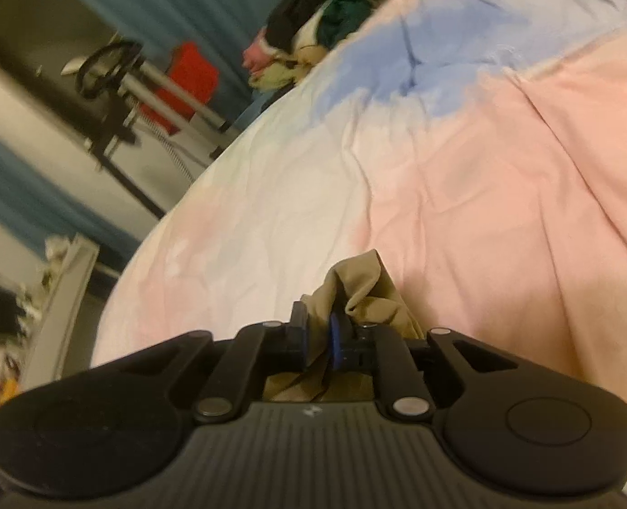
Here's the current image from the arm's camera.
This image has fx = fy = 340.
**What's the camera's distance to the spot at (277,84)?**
1.033 meters

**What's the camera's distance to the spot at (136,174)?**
1.508 meters

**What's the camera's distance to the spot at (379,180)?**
0.254 meters

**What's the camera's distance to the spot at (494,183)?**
0.185 meters

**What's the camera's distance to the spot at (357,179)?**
0.268 meters

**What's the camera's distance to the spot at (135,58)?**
0.820 meters

